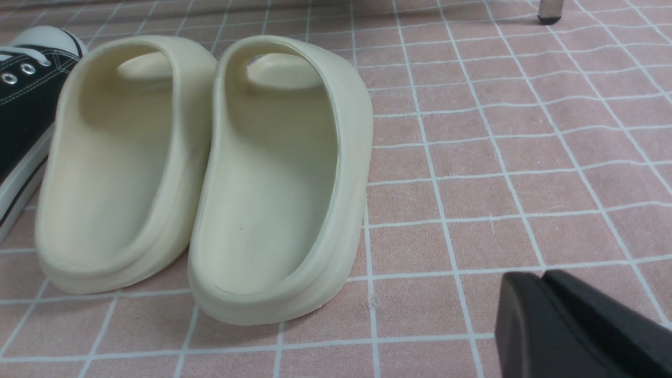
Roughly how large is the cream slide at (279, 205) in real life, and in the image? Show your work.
True span ~ 17.3 cm
Endpoints: (263, 323), (303, 42)
Span in pixels = sqrt((303 - 263)**2 + (323 - 42)**2) = 284 px
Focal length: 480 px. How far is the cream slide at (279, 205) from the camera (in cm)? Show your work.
Distance = focal length * true span / span in pixels = 480 * 17.3 / 284 = 29.2 cm
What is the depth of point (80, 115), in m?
0.337
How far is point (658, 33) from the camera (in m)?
0.445
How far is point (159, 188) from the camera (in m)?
0.281
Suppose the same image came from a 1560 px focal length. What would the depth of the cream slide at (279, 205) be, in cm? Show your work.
Distance = focal length * true span / span in pixels = 1560 * 17.3 / 284 = 95.0 cm
